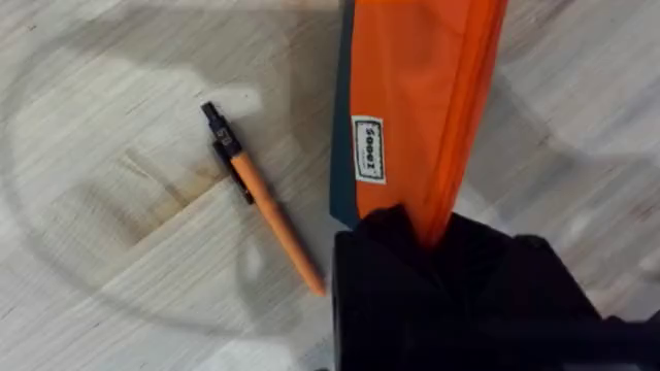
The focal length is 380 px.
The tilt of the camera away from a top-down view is 20°.
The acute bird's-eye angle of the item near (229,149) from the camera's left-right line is 63°.
